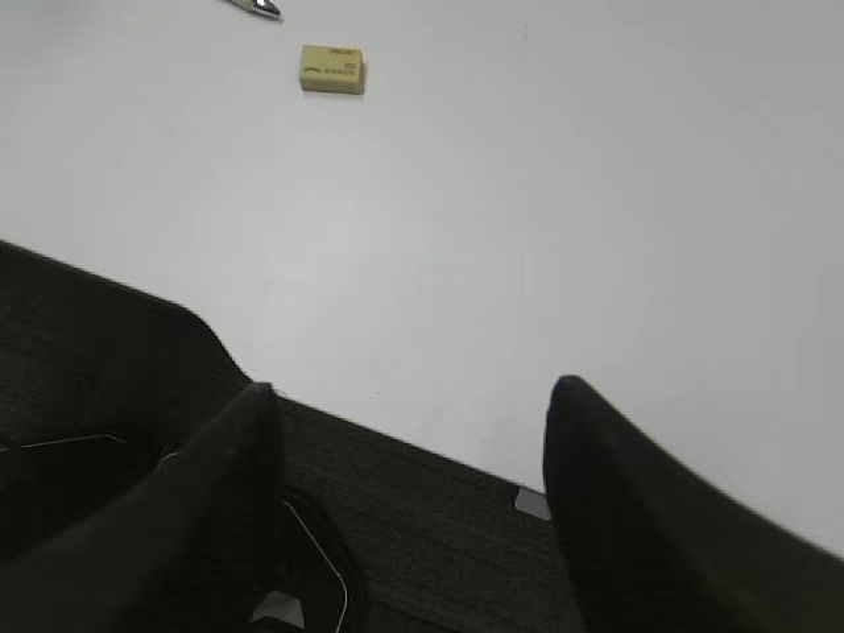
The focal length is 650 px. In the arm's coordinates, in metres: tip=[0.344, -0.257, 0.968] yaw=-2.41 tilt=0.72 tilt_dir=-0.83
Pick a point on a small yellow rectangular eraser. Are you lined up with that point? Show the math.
Small yellow rectangular eraser: at (330, 69)
Going straight down, the gripper lands at: (412, 483)
Error right in the picture ≈ -0.043 m
Error up in the picture ≈ 0.201 m
Picture right, in the arm's axes = (cos(yaw), sin(yaw)) = (cos(-2.41), sin(-2.41)) = (-0.744, -0.668)
Picture up, in the arm's axes = (-sin(yaw), cos(yaw)) = (0.668, -0.744)
Move = error right × picture right + error up × picture up = -0.043 × (-0.744, -0.668) + 0.201 × (0.668, -0.744) = (0.166, -0.121) m
Goal = tip + move = (0.344, -0.257) + (0.166, -0.121) = (0.510, -0.378) m
Distance to move = √(0.166² + (-0.121)²) = 0.205 m
Lined up (within 0.02 m)? 0.205 ≥ 0.02, so no
